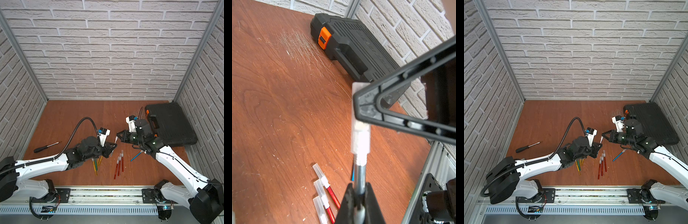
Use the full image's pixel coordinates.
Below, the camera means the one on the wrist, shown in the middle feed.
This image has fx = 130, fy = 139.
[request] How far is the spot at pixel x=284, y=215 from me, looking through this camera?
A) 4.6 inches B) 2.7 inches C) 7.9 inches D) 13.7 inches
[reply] C
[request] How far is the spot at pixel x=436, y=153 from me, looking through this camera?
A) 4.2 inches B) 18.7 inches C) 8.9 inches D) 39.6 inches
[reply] B
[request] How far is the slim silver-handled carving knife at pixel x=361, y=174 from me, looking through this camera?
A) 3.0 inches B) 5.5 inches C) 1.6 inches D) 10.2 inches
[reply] A
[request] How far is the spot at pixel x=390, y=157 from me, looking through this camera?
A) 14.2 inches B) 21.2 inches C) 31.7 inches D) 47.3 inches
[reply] A
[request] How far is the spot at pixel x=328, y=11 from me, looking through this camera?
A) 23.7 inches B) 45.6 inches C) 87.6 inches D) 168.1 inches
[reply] A
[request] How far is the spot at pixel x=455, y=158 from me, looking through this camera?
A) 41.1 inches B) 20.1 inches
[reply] B
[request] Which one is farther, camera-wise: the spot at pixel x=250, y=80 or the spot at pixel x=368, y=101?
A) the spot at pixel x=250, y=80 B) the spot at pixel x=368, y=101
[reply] A
